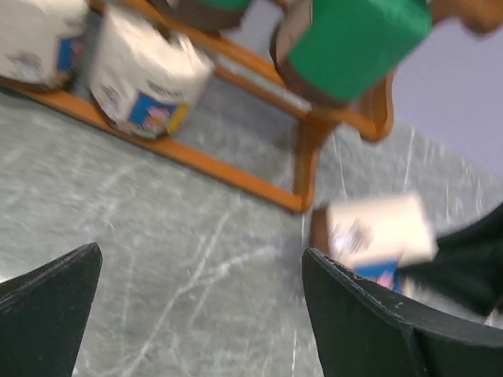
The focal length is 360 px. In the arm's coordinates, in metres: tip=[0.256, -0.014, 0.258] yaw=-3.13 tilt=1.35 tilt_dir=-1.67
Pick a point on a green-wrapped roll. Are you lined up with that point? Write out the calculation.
Green-wrapped roll: pixel (206, 9)
Spot straight below the gripper: (94, 327)
Error right in the image: about 0.025 m
Error up in the image: about 0.246 m
Image right, in the arm's axes = (cos(yaw), sin(yaw)) = (cos(-3.13), sin(-3.13)) = (-1.000, -0.012)
Image up, in the arm's axes = (-sin(yaw), cos(yaw)) = (0.012, -1.000)
Move = error right * image right + error up * image up = 0.025 * (-1.000, -0.012) + 0.246 * (0.012, -1.000) = (-0.022, -0.246) m
Target = tip + move = (0.256, -0.014) + (-0.022, -0.246) = (0.234, -0.260) m
Distance to move = sqrt((-0.022)^2 + (-0.246)^2) = 0.247 m
Lined up (within 0.02 m)? 0.247 >= 0.02, so no
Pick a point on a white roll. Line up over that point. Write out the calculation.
White roll: pixel (148, 78)
Spot straight below the gripper: (94, 327)
Error right in the image: about -0.004 m
Error up in the image: about 0.212 m
Image right, in the arm's axes = (cos(yaw), sin(yaw)) = (cos(-3.13), sin(-3.13)) = (-1.000, -0.012)
Image up, in the arm's axes = (-sin(yaw), cos(yaw)) = (0.012, -1.000)
Move = error right * image right + error up * image up = -0.004 * (-1.000, -0.012) + 0.212 * (0.012, -1.000) = (0.007, -0.212) m
Target = tip + move = (0.256, -0.014) + (0.007, -0.212) = (0.263, -0.226) m
Distance to move = sqrt(0.007^2 + (-0.212)^2) = 0.212 m
Lined up before the move (within 0.02 m)? 0.212 >= 0.02, so no
